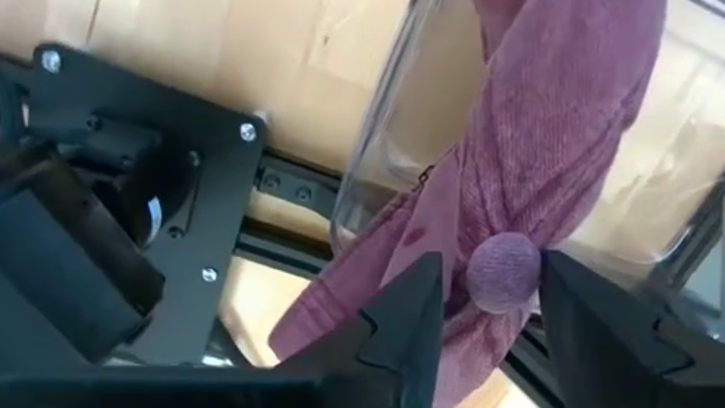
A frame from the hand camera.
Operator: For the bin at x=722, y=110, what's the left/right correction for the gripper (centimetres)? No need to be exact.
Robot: Right: 18 cm.
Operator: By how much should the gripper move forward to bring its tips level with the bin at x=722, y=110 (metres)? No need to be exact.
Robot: 0.21 m.
